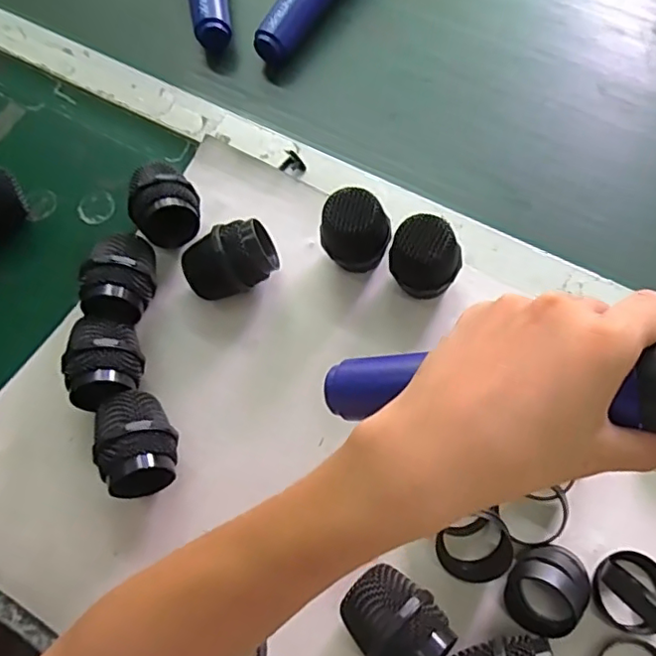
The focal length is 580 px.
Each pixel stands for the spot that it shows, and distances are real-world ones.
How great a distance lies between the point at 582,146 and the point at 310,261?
0.250 meters

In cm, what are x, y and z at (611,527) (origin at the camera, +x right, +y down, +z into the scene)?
(17.6, 12.4, 34.4)

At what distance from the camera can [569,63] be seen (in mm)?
515

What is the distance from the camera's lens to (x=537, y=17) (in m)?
0.541

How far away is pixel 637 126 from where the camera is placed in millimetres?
470

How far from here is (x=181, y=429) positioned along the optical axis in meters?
0.392

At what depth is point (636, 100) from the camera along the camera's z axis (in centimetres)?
48.0

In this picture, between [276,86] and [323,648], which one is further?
[276,86]

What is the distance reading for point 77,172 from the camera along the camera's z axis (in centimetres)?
49.6

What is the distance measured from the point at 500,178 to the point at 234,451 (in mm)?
294

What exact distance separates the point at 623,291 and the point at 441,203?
0.490 ft

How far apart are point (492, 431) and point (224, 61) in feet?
1.556

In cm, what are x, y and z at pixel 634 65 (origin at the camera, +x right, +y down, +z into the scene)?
(27.1, -23.1, 49.5)

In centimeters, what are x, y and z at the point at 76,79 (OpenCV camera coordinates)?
(-21.7, -21.6, 53.4)

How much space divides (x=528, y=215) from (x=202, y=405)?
281 millimetres

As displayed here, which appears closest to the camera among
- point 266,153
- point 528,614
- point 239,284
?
point 528,614

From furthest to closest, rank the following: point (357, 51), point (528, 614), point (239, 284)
point (357, 51), point (239, 284), point (528, 614)

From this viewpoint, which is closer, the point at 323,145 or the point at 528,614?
the point at 528,614

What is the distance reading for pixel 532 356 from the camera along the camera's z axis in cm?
20.7

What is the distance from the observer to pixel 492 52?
528 millimetres

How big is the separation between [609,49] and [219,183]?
37.2cm

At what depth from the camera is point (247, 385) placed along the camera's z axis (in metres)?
0.405

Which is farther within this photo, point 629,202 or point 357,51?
point 357,51
